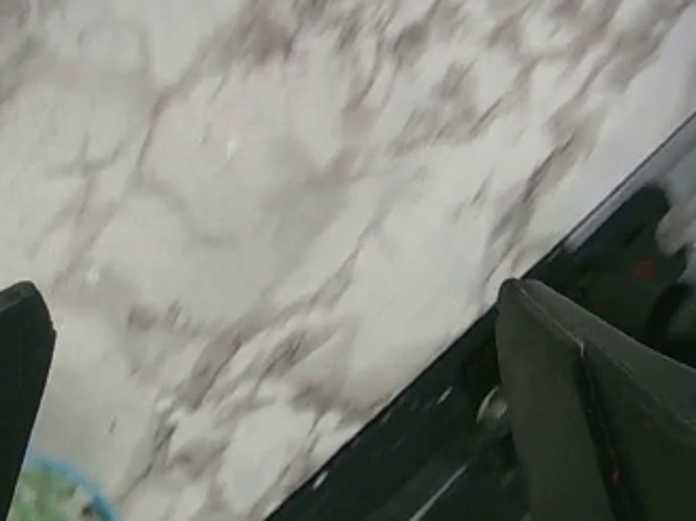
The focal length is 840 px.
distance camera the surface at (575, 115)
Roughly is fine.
50 cm

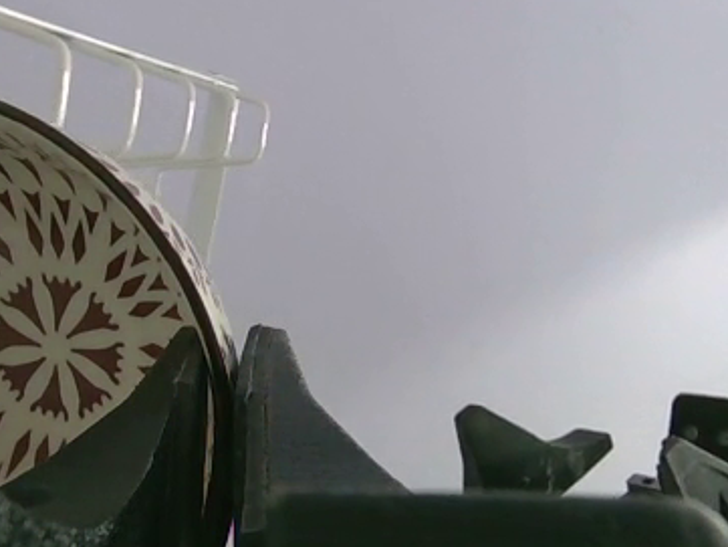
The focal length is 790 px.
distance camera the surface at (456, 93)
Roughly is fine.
68 cm

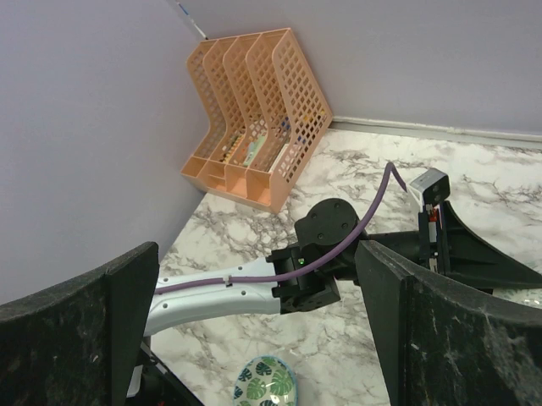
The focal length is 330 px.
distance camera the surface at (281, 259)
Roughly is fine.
42 cm

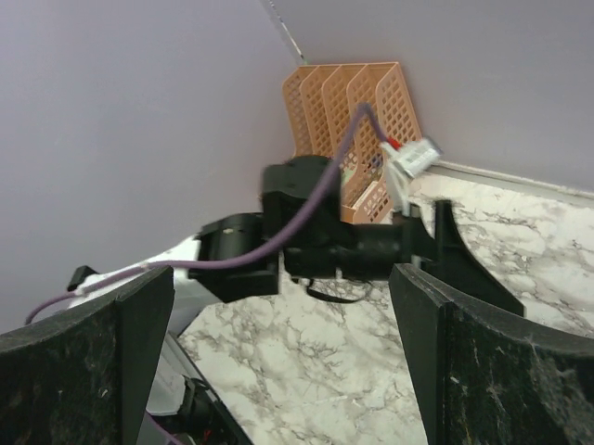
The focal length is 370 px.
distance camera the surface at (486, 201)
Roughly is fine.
76 cm

